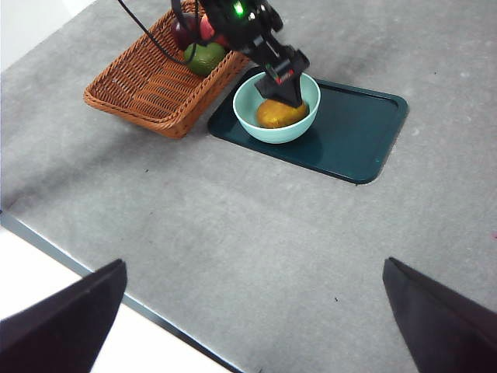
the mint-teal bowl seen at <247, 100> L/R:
left
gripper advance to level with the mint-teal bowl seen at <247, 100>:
0.411 metres
